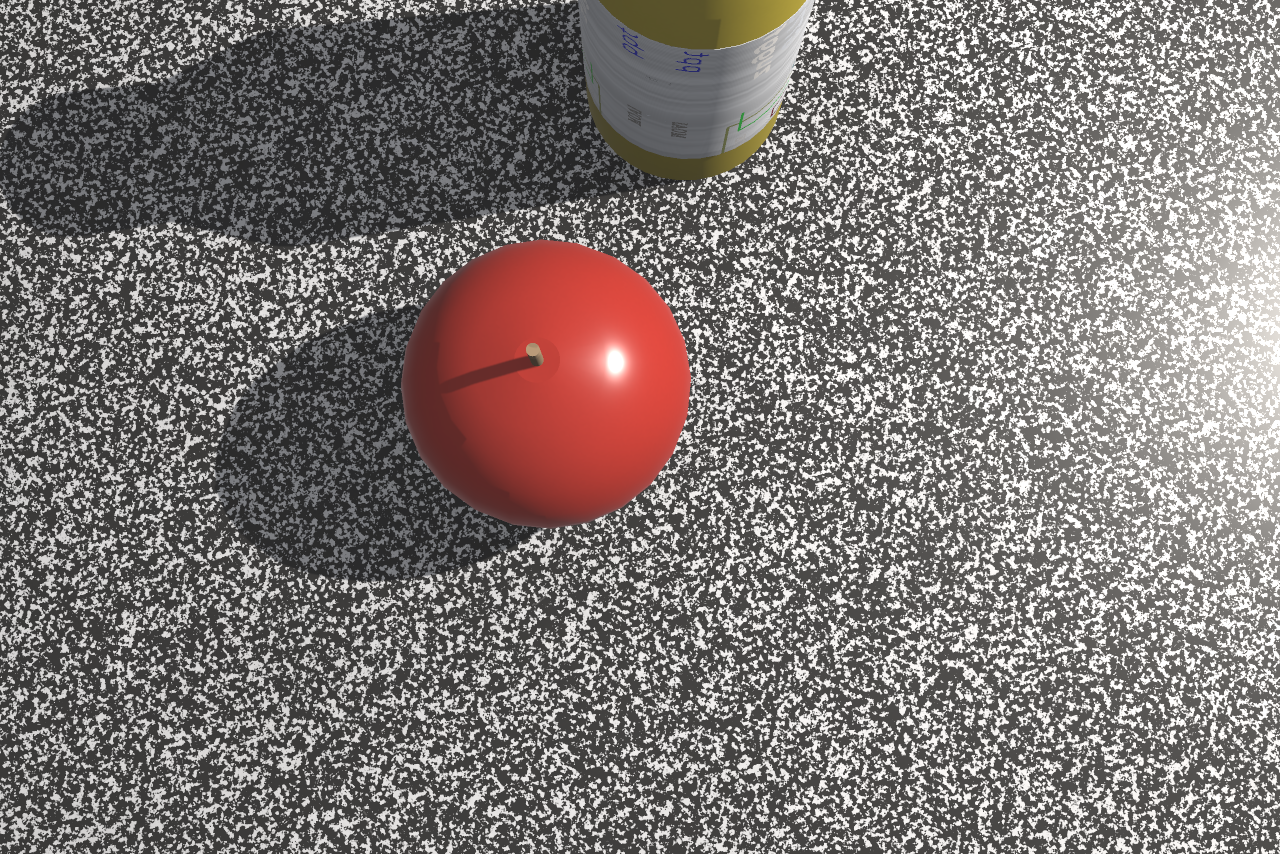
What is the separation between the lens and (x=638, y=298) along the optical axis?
0.24 meters

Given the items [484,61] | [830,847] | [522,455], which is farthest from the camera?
[484,61]

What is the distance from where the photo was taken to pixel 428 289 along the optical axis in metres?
0.29

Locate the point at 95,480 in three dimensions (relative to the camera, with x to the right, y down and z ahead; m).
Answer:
(-0.129, 0.013, 0.280)

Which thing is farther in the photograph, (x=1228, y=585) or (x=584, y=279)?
(x=1228, y=585)

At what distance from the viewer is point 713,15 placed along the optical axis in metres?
0.21

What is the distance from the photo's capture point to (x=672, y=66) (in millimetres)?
228

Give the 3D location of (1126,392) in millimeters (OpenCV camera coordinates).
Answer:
(117, -8, 284)

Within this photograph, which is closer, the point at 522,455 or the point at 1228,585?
the point at 522,455

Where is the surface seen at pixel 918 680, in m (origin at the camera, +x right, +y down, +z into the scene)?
(0.065, 0.059, 0.275)

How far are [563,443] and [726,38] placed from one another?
8.1cm

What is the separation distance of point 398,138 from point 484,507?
104mm

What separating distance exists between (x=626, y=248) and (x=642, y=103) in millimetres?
46

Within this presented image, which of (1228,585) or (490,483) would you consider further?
(1228,585)

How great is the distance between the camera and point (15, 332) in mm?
284

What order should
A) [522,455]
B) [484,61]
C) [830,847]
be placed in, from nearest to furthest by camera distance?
[522,455] → [830,847] → [484,61]

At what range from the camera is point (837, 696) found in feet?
0.90

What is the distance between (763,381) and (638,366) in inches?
2.37

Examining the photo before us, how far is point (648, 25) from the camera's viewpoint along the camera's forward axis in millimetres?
215

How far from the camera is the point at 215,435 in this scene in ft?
0.92

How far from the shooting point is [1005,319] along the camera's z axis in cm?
28.7

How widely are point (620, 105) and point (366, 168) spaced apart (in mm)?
70

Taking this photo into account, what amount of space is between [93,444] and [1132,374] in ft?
0.82
